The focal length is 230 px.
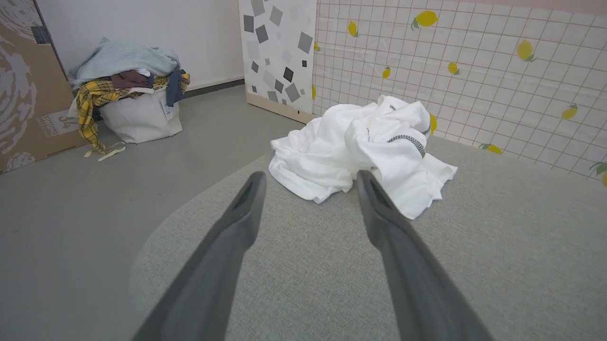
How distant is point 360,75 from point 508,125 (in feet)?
1.865

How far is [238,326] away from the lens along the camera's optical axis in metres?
0.184

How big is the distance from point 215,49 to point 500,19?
1622mm

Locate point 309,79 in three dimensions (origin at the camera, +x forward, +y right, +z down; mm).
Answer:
(1180, 41, -418)

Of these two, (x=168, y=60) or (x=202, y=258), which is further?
(x=168, y=60)

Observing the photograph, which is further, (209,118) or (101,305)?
(209,118)

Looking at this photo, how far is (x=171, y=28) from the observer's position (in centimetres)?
140.2

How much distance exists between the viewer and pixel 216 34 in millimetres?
1623

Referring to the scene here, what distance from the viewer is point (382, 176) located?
23.3 cm

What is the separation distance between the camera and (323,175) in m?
0.306

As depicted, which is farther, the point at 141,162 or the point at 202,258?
the point at 141,162

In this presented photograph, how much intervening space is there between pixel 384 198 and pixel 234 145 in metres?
1.138

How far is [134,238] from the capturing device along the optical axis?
703 millimetres

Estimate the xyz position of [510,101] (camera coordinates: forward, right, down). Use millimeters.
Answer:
(731, 679, -198)

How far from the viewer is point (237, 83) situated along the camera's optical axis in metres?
1.960

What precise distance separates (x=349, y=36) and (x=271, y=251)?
984mm

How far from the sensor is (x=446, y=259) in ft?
0.735
